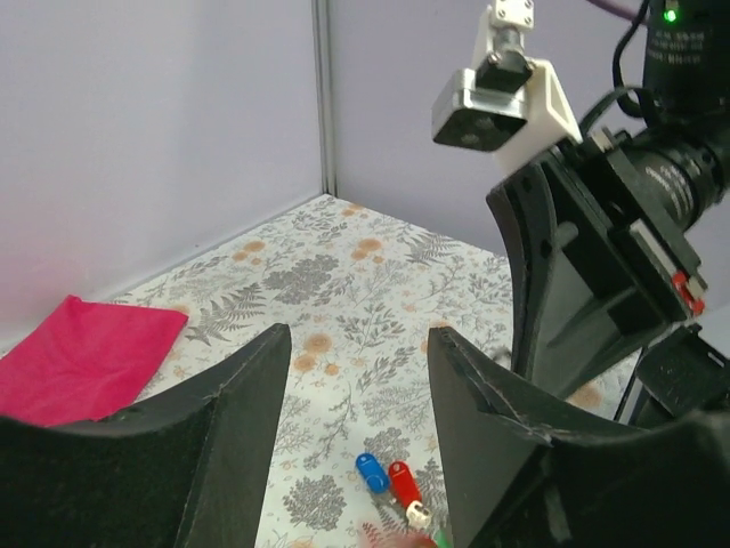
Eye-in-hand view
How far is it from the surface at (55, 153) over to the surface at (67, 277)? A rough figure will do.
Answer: Around 0.19 metres
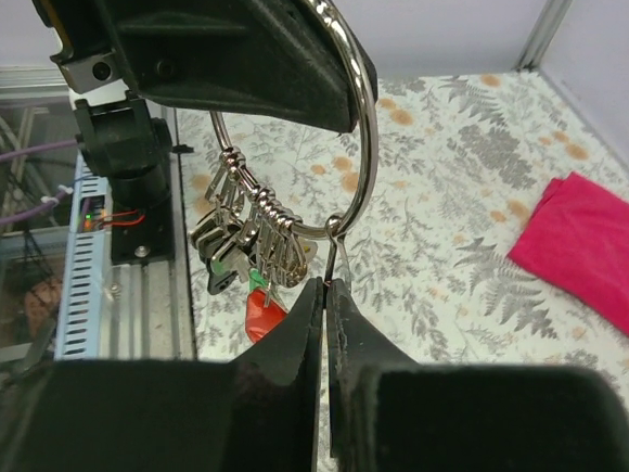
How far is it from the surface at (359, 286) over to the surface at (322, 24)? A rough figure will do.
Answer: Around 0.41 metres
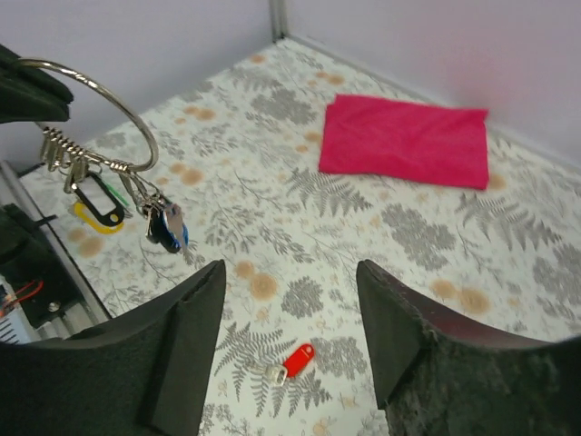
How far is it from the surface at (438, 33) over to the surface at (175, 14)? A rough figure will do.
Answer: Around 0.55 metres
